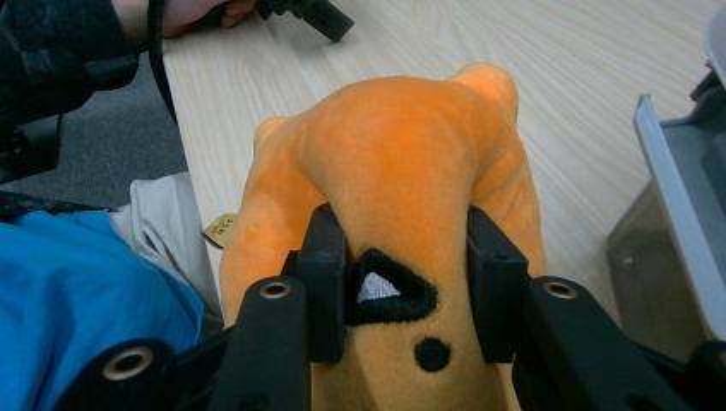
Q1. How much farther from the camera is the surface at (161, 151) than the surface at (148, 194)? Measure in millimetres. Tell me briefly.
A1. Something like 881 millimetres.

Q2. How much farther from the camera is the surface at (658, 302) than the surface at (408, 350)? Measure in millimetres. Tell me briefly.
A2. Something like 90 millimetres.

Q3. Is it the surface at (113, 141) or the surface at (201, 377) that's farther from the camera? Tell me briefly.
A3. The surface at (113, 141), it's more distant.

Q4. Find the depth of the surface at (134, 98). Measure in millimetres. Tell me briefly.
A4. Approximately 1340 millimetres.

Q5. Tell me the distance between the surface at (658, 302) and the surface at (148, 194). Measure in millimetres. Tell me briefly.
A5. Roughly 344 millimetres.

